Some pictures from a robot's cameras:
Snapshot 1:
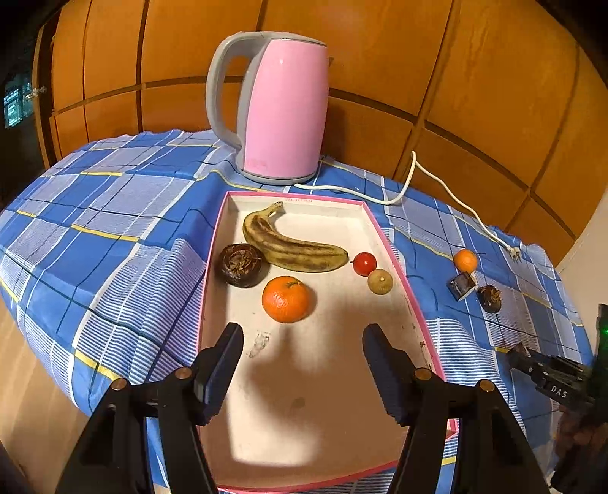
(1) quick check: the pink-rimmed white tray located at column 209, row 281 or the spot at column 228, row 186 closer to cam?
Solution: the pink-rimmed white tray located at column 209, row 281
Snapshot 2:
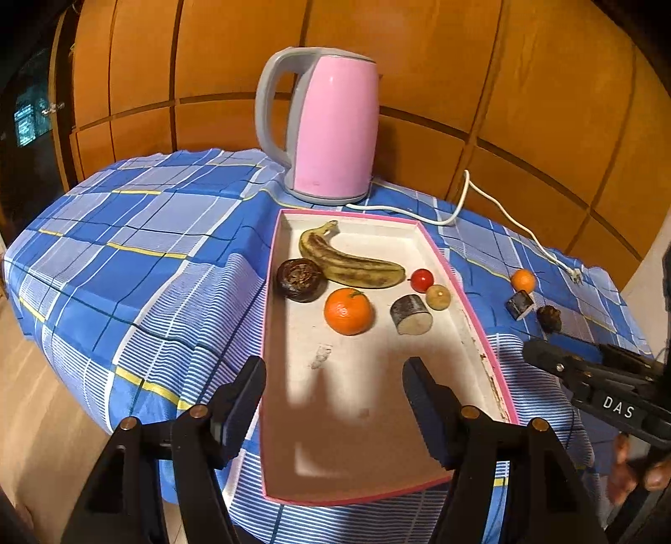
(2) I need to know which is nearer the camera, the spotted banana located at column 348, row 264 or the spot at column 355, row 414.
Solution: the spot at column 355, row 414
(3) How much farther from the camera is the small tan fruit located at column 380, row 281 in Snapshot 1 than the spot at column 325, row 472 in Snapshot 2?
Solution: 84 mm
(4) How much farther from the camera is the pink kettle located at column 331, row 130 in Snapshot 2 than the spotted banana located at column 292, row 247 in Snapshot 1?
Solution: 75 mm
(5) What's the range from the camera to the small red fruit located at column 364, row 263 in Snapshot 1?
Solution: 237 mm
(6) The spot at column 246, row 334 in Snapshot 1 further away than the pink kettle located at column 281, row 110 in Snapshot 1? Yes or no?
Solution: no
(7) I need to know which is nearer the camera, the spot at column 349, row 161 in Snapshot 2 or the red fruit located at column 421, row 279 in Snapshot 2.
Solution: the red fruit located at column 421, row 279 in Snapshot 2
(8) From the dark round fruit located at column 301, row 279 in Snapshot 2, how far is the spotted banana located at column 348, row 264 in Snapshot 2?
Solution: 49 mm
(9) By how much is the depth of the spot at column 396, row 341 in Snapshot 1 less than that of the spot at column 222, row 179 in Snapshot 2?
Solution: 215 mm
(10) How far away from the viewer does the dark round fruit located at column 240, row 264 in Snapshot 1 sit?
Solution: 203 mm
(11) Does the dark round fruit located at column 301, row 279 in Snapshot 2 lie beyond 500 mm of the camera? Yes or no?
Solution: no
